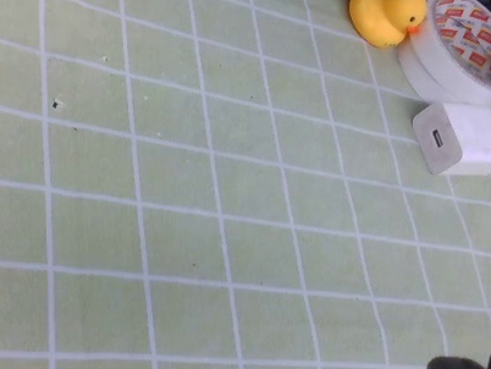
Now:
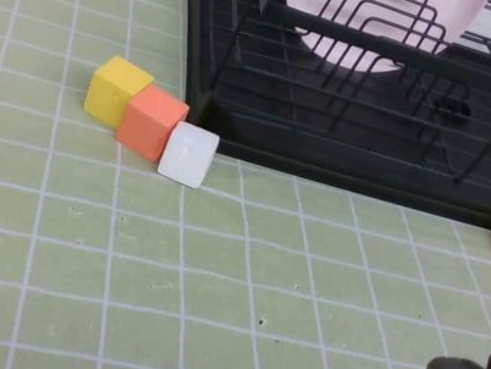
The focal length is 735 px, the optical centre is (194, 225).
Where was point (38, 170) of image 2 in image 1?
out of view
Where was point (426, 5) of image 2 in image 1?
out of view
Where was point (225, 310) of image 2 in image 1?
[6, 89]
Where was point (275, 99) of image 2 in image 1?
out of view
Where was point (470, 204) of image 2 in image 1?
out of view
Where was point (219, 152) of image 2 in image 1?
out of view
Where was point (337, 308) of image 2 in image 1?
[155, 87]
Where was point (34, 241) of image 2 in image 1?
out of view
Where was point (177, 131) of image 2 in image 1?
out of view
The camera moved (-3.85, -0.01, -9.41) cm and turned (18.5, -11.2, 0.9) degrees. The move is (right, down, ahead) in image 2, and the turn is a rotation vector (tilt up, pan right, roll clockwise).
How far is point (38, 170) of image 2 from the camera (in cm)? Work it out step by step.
In image 1: out of view, so can't triangulate
Depth by eye ~ 49.8 cm
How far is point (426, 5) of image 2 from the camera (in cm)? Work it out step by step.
In image 1: out of view, so can't triangulate
Depth by eye ~ 68.0 cm
